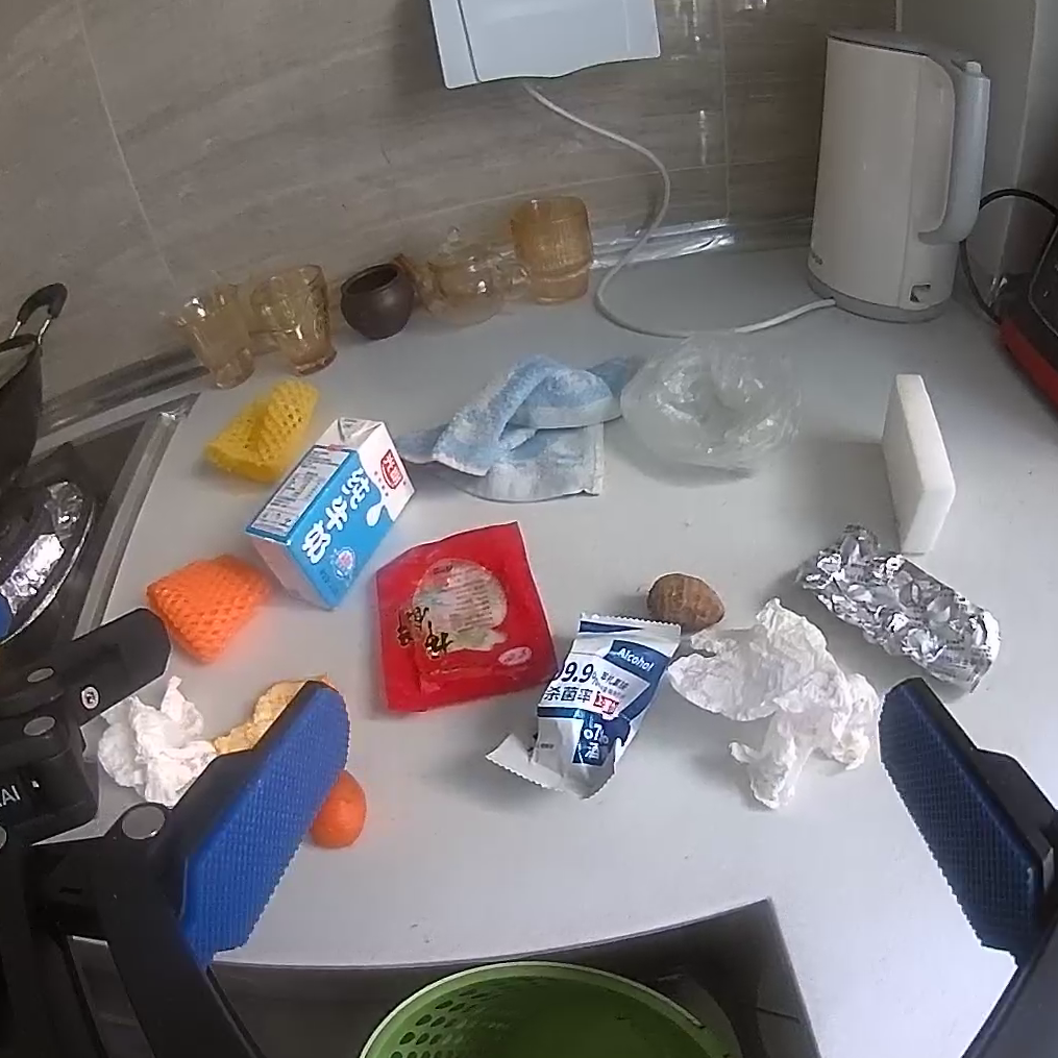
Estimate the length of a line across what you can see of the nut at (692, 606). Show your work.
Real size ≈ 4.1 cm
Edge pixels: (649, 587), (722, 619)
Size in pixels = sqrt((722 - 649)^2 + (619 - 587)^2) = 80 px
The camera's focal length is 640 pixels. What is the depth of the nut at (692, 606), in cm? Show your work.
Depth = focal length * real size / size in pixels = 640 * 4.1 / 80 = 32.8 cm
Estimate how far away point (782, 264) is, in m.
0.615
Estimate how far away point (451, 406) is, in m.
0.492
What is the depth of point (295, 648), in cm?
34.5
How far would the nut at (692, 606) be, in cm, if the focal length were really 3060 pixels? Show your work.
Depth = focal length * real size / size in pixels = 3060 * 4.1 / 80 = 156.8 cm
